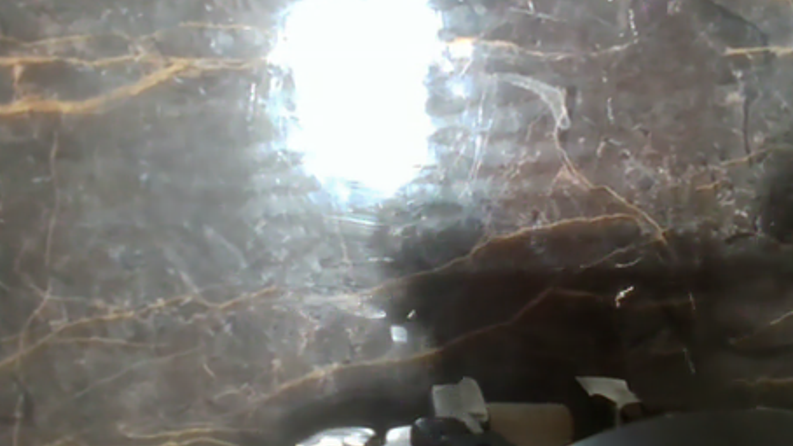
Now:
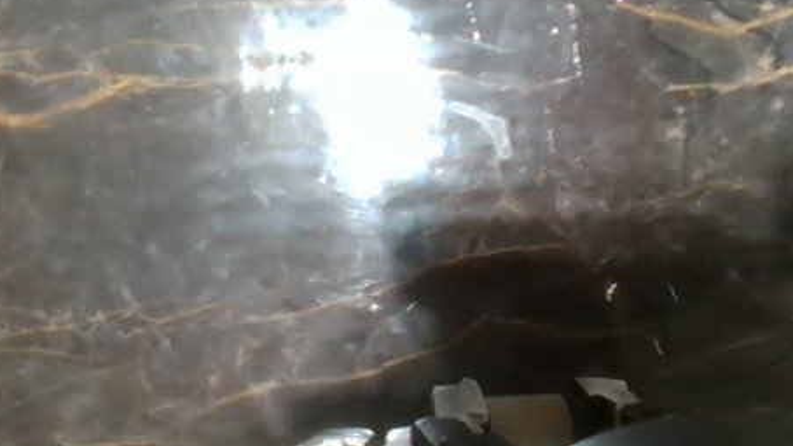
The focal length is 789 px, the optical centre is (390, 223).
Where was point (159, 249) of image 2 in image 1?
[217, 232]
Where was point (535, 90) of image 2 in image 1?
[591, 58]
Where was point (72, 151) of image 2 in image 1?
[126, 136]
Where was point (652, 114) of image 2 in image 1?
[711, 79]
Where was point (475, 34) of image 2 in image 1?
[529, 4]
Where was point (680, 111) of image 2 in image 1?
[738, 74]
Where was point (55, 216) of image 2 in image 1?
[111, 202]
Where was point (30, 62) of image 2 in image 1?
[81, 47]
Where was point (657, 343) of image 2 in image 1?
[723, 310]
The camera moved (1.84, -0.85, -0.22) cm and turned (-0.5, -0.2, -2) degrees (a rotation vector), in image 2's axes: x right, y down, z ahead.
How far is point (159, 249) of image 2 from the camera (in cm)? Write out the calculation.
In image 1: (217, 232)
Lens distortion: small
Corrected for the turn = (217, 232) rotated by (0.5, 0.2, 2) degrees = (220, 219)
Parallax in x = 220 - 159 = 61 px
Pixels from centre = 220 - 390 = -170 px
Depth = (focal length · move right - pixels from centre · move ahead) / parallax = (789 · 1.84 - (-170) · (-0.22)) / 61 = (1451.76 - 37.4) / 61 = 1414.36 / 61 = 23.2 cm
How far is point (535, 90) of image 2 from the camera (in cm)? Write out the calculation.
In image 1: (591, 58)
Lens distortion: small
Corrected for the turn = (591, 58) rotated by (0.5, 0.2, 2) degrees = (600, 58)
Parallax in x = 600 - 535 = 65 px
Pixels from centre = 600 - 390 = 210 px
Depth = (focal length · move right - pixels from centre · move ahead) / parallax = (789 · 1.84 - 210 · (-0.22)) / 65 = (1451.76 - (-46.2)) / 65 = 1497.96 / 65 = 23.0 cm
